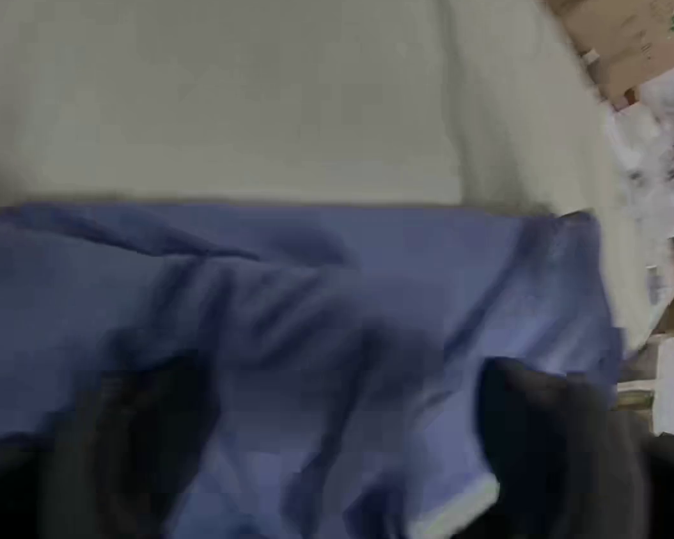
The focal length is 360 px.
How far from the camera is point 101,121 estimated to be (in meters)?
0.103

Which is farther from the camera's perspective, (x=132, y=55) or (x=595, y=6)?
(x=595, y=6)

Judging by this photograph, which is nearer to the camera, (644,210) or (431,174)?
(431,174)

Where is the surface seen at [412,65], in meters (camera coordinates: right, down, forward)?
(0.048, -0.127, 0.201)

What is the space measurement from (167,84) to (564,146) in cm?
38.8

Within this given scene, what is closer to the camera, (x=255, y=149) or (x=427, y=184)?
(x=255, y=149)

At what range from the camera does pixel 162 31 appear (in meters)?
0.117

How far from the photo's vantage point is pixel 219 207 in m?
0.123

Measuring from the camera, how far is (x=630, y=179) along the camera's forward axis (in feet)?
1.654

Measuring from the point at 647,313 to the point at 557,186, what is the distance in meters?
0.396

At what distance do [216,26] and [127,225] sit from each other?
99 mm

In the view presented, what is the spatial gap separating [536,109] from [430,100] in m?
0.183

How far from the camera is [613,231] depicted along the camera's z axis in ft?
1.309

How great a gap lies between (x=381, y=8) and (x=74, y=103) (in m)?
0.196

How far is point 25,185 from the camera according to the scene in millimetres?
88

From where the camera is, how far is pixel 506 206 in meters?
0.232

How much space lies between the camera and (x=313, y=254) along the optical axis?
140 millimetres

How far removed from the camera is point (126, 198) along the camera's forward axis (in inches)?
4.22

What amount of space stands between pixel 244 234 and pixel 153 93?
0.065m

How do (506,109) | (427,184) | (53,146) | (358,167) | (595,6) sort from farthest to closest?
(595,6) → (506,109) → (427,184) → (358,167) → (53,146)

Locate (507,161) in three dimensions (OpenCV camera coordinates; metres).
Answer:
(0.128, -0.077, 0.244)

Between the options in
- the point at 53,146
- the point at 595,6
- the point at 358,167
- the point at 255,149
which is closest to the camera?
the point at 53,146

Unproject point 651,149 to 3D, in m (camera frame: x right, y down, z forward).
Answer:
(0.648, -0.214, 0.530)
